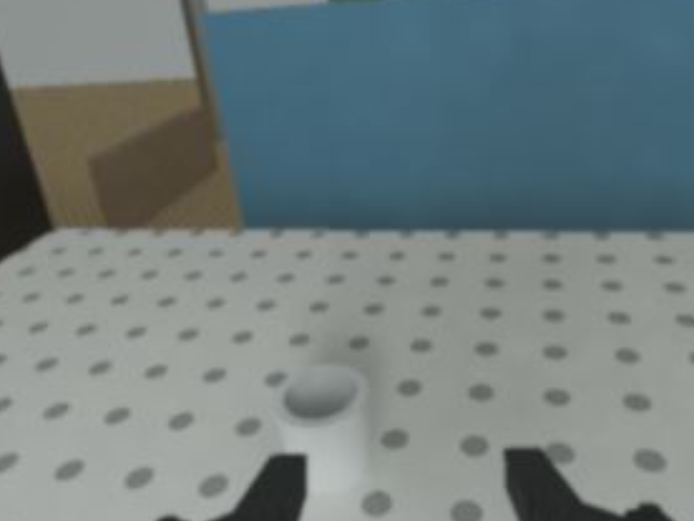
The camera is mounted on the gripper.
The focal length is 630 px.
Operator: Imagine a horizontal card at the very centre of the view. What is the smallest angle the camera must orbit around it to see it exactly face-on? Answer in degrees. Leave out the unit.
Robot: 64
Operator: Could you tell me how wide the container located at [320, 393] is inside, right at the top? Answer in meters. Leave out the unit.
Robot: 0.026
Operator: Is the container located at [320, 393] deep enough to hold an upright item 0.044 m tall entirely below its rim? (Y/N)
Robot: N
